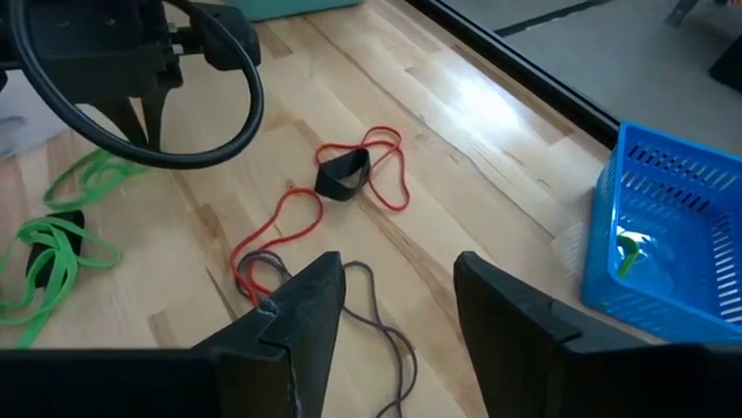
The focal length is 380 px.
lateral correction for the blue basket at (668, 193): Right.
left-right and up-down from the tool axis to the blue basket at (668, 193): Right by 9.3 inches and down by 1.7 inches.
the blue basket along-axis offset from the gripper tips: 7.8 inches.
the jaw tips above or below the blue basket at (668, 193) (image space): Below.
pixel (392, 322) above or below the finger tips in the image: Below.
